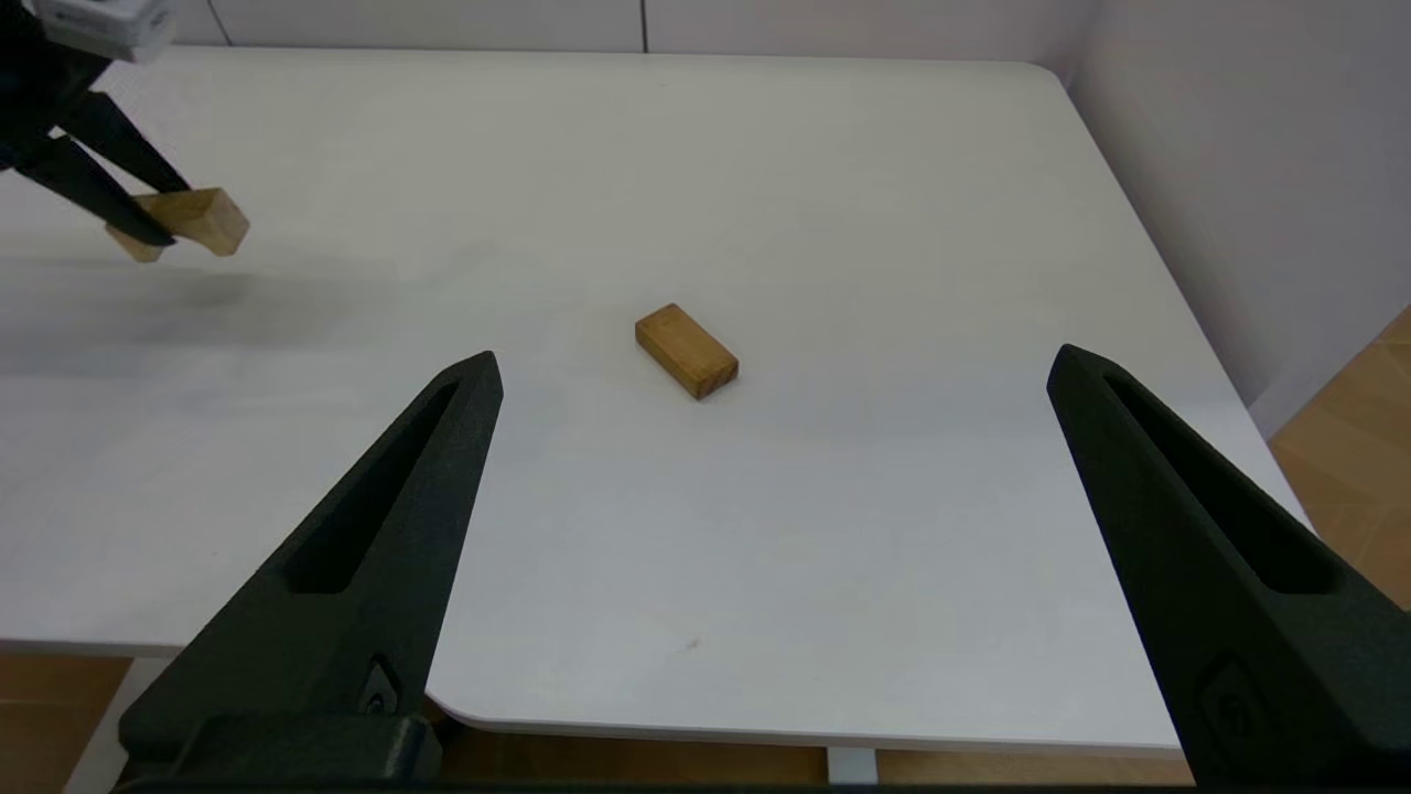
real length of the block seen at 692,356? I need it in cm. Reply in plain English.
Judging from the image, the block seen at 692,356 is about 6.0 centimeters long.
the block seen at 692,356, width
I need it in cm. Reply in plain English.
The block seen at 692,356 is approximately 3.1 centimeters in width.
